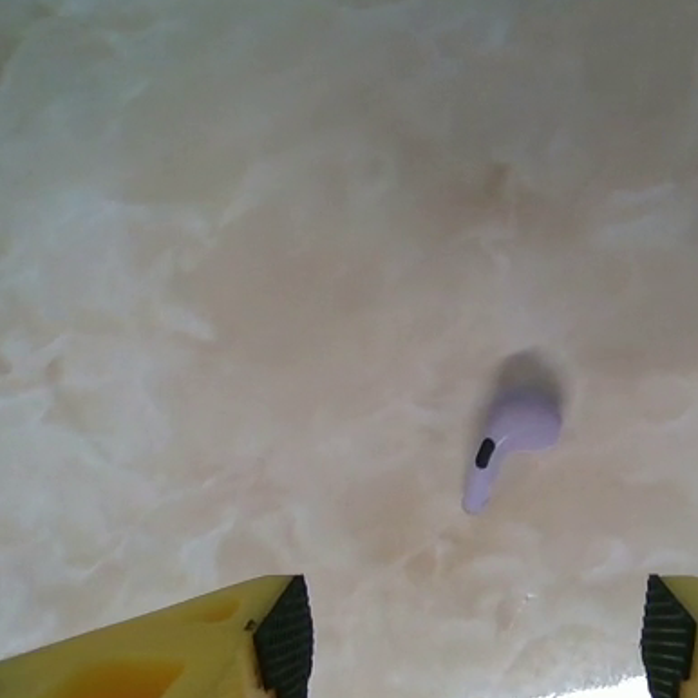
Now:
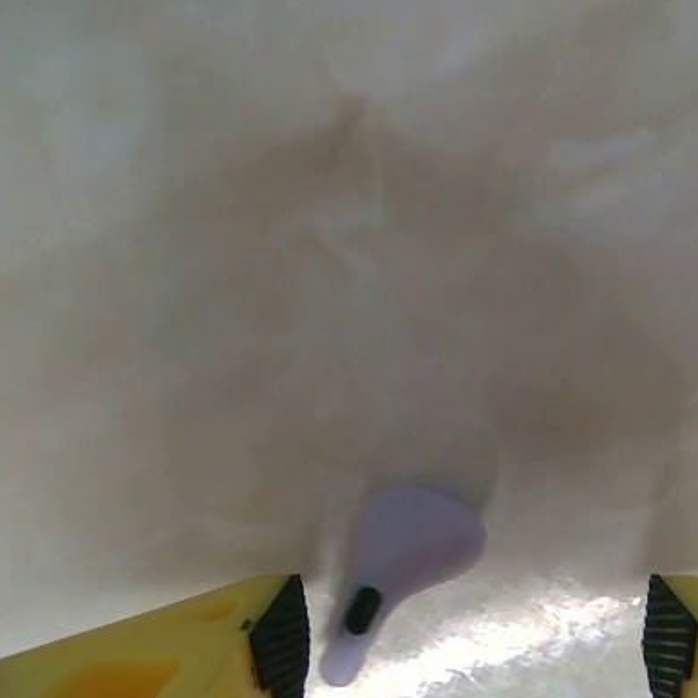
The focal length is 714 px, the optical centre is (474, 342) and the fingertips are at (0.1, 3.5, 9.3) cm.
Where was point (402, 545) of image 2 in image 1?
[512, 428]
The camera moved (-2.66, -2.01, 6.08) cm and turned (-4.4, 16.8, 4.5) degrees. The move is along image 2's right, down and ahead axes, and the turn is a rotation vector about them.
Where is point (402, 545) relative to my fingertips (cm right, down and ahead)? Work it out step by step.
Match in image 1: (512, 428)
Lens distortion: small
Corrected for the turn = (512, 428) rotated by (4.4, -16.8, -4.5) degrees = (304, 379)
Disparity in y = 379 - 545 = -166 px
Pixels from centre = 379 - 342 = 37 px
Depth = (focal length * move down - pixels from centre * move ahead) / disparity = (714 * (-2.01) - 37 * 6.08) / (-166) = (-1435.14 - 224.96) / (-166) = -1660.1 / (-166) = 10.0 cm
Right of the camera = (x - centre x) * depth / focal length = (402 - 474) * 10.0 / 714 = -1.0 cm
Down from the camera = (y - centre y) * depth / focal length = (545 - 342) * 10.0 / 714 = 2.8 cm
Offset = (right, down, depth) - fingertips = (-1.0, 2.8, 10.0) - (0.1, 3.5, 9.3) = (-1.1, -0.7, 0.7) cm
Between the fingers? maybe
